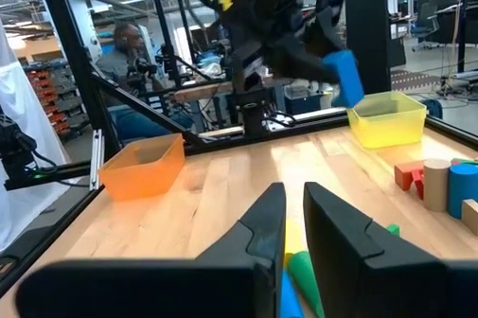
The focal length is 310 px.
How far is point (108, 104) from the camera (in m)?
0.737
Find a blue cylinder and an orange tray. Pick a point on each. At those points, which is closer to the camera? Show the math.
Blue cylinder: pixel (464, 174), depth ≈ 34.5 cm
Orange tray: pixel (140, 172), depth ≈ 56.6 cm
Compare the depths: 34.5 < 56.6
Answer: blue cylinder
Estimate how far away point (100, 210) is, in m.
0.571
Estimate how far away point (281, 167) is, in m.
0.607
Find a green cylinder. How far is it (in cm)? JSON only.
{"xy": [299, 262], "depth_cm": 30.4}
